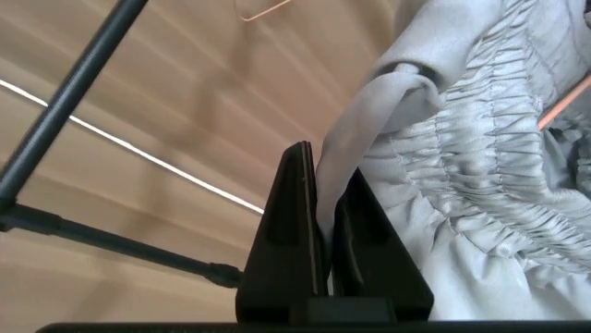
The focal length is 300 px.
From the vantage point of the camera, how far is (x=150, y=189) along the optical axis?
1.850 feet

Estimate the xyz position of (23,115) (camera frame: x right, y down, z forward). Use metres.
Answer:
(-0.382, -0.074, 0.426)

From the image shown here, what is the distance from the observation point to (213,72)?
60.1cm

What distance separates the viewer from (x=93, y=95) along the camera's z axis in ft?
1.575

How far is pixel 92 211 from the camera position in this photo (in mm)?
525

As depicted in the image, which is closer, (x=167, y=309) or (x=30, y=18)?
(x=30, y=18)

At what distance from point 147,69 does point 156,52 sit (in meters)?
0.035

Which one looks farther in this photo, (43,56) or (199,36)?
(199,36)

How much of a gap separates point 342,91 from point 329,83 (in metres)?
0.057

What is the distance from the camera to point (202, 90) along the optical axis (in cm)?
59.0

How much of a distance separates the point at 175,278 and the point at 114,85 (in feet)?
1.332

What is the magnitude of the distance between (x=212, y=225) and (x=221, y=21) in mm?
427

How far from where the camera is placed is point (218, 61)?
1.981ft

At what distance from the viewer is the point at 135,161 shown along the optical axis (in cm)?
53.5

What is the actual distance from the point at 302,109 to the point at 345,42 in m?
0.232

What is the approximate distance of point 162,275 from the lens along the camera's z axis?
0.620 meters

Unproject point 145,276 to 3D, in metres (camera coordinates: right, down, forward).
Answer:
(-0.291, 0.218, 0.595)

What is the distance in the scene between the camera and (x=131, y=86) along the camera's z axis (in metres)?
0.513

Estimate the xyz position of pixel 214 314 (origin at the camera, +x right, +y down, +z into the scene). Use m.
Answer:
(-0.184, 0.354, 0.716)

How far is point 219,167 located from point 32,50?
354mm
